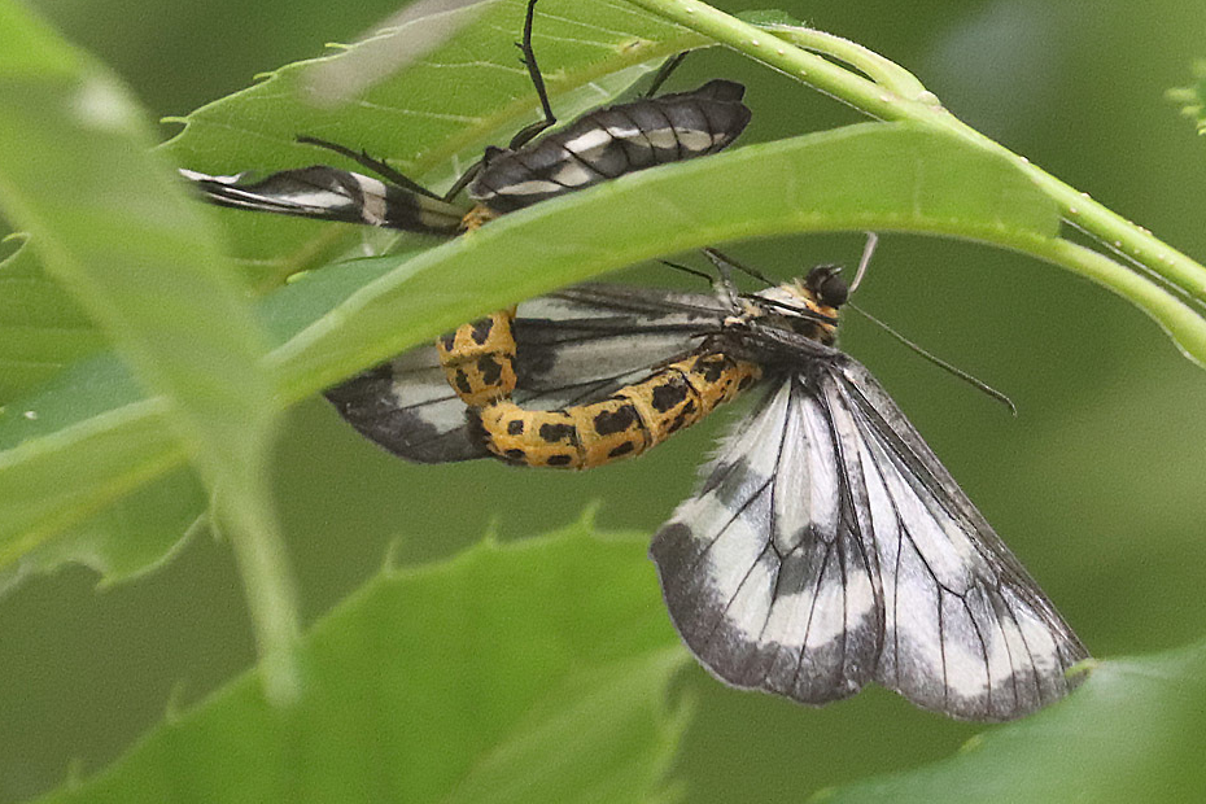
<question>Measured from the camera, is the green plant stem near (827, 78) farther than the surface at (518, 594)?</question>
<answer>nope</answer>
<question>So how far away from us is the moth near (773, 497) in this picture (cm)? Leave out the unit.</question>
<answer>15.9</answer>
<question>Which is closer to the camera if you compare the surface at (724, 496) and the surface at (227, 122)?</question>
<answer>surface at (227, 122)</answer>
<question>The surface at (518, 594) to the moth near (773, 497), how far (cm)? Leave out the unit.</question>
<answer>2.1</answer>
